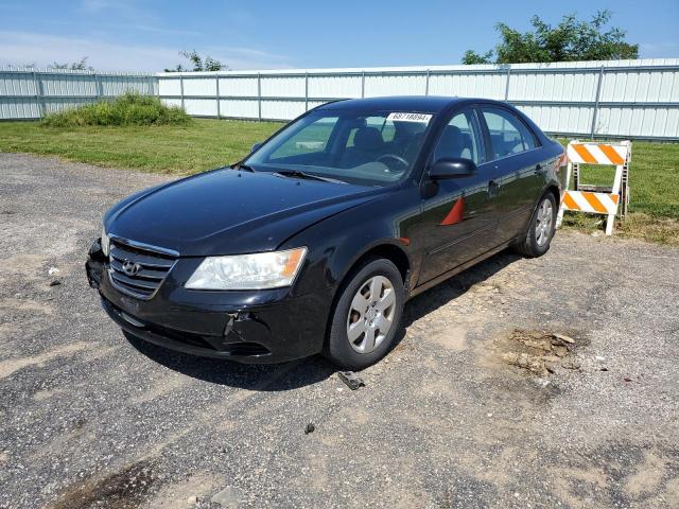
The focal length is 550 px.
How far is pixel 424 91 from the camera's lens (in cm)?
2270

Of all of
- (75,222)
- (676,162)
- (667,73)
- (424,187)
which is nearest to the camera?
(424,187)

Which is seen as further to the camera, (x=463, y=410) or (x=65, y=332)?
(x=65, y=332)

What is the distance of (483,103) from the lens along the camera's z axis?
15.9 feet

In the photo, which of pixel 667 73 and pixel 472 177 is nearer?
pixel 472 177

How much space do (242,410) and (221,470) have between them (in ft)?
1.61

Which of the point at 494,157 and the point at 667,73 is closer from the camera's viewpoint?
the point at 494,157

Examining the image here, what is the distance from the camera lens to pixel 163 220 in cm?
326

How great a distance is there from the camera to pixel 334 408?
308cm

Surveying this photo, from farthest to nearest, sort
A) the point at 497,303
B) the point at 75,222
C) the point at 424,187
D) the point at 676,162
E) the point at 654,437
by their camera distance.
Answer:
the point at 676,162, the point at 75,222, the point at 497,303, the point at 424,187, the point at 654,437

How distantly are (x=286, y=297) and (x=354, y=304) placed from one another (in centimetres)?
56

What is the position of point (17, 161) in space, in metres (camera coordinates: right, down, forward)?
(-7.53, -2.17, 12.95)

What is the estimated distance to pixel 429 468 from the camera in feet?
8.53

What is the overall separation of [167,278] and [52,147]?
14219 millimetres

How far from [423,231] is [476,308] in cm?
117

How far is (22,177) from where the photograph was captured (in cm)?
1066

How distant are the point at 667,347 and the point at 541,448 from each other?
5.75ft

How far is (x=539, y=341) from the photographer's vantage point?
3.96m

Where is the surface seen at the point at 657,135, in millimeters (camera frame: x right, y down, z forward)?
(10415, -3912, 18141)

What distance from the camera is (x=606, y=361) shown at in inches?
145

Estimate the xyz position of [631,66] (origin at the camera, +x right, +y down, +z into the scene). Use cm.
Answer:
(956, -616, 1809)

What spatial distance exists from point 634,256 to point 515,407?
3.86 meters

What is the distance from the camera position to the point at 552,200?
236 inches
